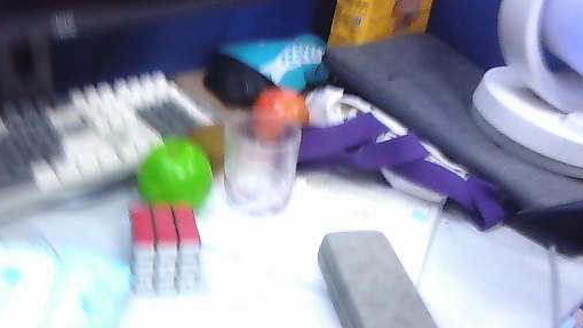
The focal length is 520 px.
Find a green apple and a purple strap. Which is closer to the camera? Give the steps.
Green apple: at (175, 174), depth ≈ 51.5 cm
Purple strap: at (348, 144), depth ≈ 59.5 cm
Compare the depths: 51.5 < 59.5
Closer to the camera: green apple
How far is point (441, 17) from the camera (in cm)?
84.9
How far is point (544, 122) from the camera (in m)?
0.614
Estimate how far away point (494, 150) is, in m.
0.619
